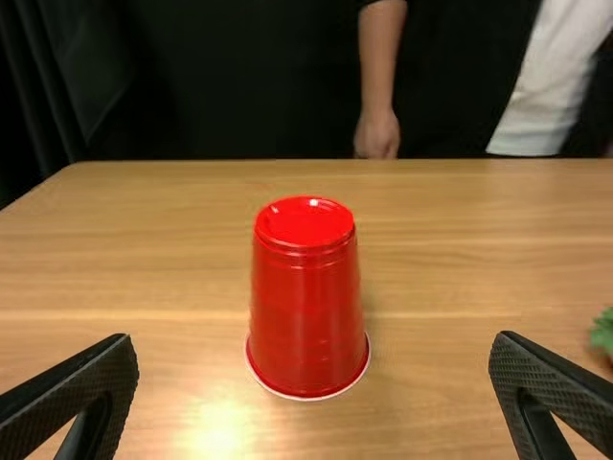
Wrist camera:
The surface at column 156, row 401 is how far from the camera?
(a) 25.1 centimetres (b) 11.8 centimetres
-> a
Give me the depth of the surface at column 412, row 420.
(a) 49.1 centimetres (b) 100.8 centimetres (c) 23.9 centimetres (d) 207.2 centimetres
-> c
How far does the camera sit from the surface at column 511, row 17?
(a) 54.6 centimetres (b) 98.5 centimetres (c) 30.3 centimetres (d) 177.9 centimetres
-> a
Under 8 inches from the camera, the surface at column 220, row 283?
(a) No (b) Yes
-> a
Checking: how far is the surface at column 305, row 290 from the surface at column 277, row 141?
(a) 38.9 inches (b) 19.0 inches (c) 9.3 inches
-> b
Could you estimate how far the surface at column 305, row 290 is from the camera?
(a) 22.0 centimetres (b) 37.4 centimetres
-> a
